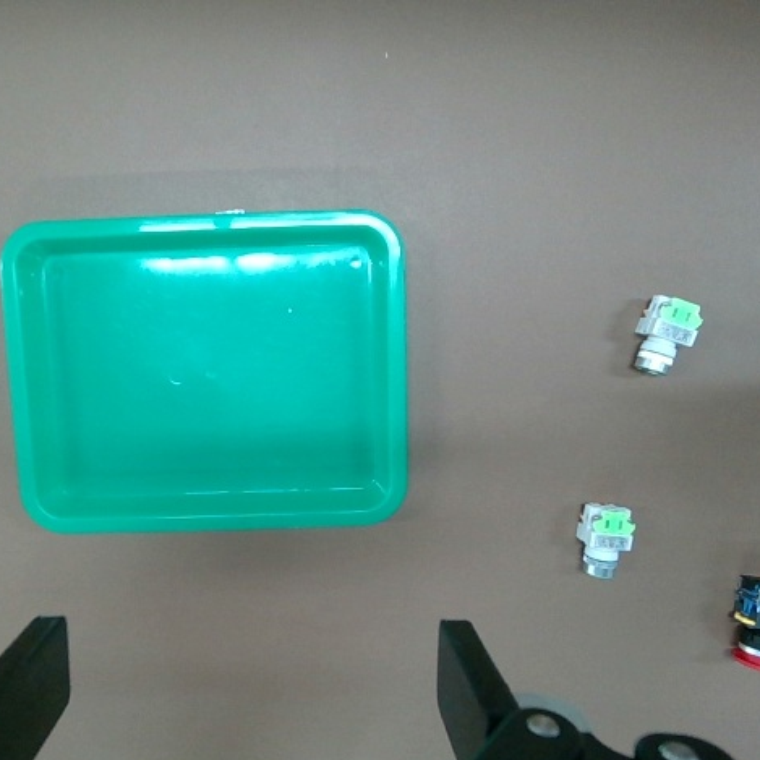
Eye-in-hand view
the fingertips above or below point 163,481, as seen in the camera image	below
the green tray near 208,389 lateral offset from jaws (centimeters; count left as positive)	+6.7
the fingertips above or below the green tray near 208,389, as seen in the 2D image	below
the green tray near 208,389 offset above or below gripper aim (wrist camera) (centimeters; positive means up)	+3.3
